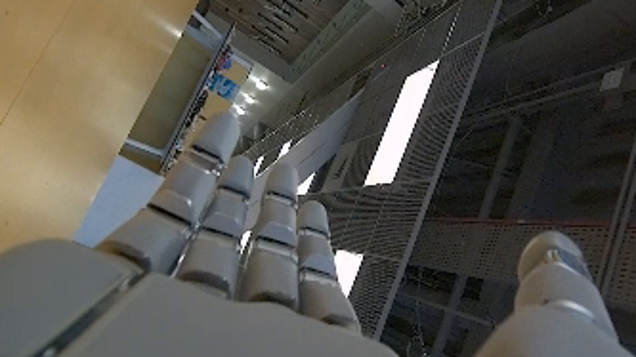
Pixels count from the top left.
**Question:** Let me know the depth of the spot at pixel (445, 31). In cm, please. Round it. Number only.
**Answer:** 376

**Question:** Guess how far the spot at pixel (480, 188) is from the lens. In cm, please. Round it. Number only.
**Answer:** 363

**Question:** What is the distance between the camera and the spot at pixel (169, 35)? In cm, please. Round it. Number only.
**Answer:** 104

**Question:** How far away from the viewer does the spot at pixel (413, 92) sit? In cm, please. Round it. Number only.
**Answer:** 375

**Question:** distance from camera to the spot at pixel (361, 254)? In cm, please. Round it. Number only.
**Answer:** 333

**Question:** So how far away from us is the spot at pixel (495, 2) in this picture? In cm, please. Round it. Number only.
**Answer:** 327

**Question:** How far would I have to move to get from the spot at pixel (495, 2) to the spot at pixel (169, 35) in a straight line? In cm, please. Round it. Number only.
**Answer:** 298

